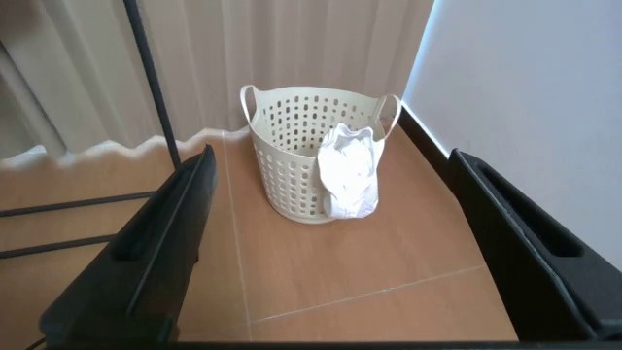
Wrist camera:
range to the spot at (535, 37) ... 0.86 metres
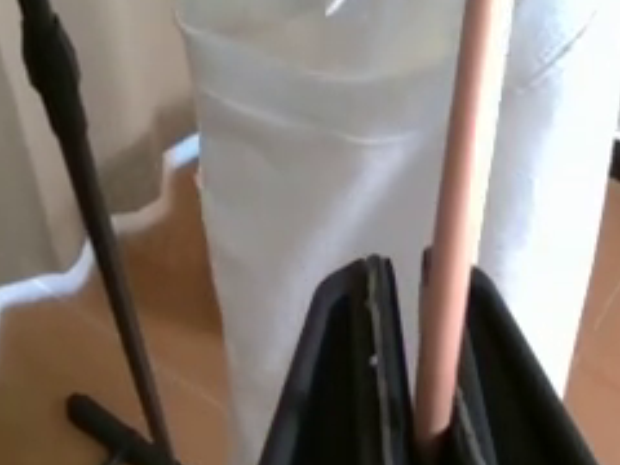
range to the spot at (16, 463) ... 1.28 metres
